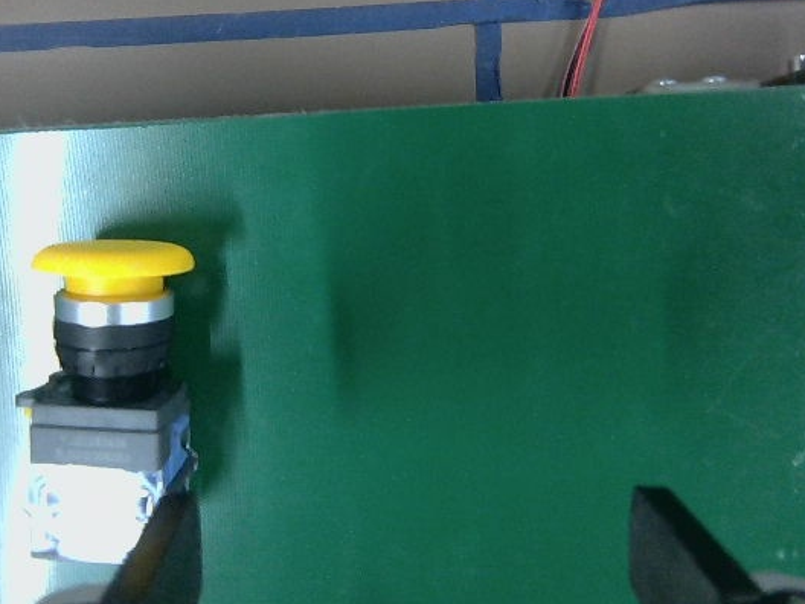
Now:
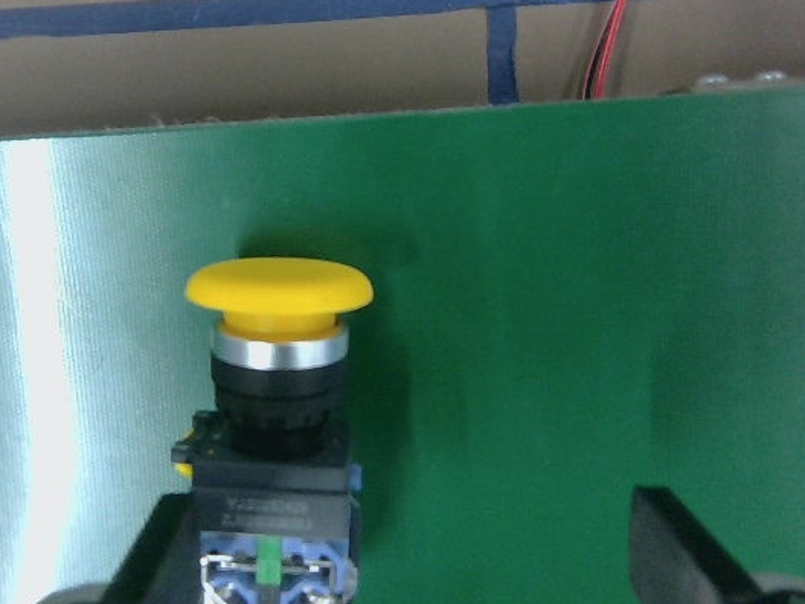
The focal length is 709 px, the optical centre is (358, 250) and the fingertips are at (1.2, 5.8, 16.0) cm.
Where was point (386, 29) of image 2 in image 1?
[386, 43]
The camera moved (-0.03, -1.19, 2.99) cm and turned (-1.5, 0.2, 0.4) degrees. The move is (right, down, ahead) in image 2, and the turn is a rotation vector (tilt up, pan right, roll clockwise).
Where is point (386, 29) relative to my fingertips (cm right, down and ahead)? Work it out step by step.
In image 1: (386, 43)
Lens distortion: small
Without the rotation = (386, 43) rotated by (1.5, -0.2, -0.4) degrees = (382, 23)
Disparity in y = 23 − 29 = -6 px, too small to triangulate
Estimated depth ≈ 23.7 cm
Right of the camera = (x − centre x) × depth / focal length = (386 − 358) × 23.7 / 709 = 0.9 cm
Down from the camera = (y − centre y) × depth / focal length = (29 − 250) × 23.7 / 709 = -7.4 cm
From the fingertips = (right, down, depth) − fingertips = (0.9, -7.4, 23.7) − (1.2, 5.8, 16.0) = (-0.3, -13.2, 7.7) cm
Between the fingers? no
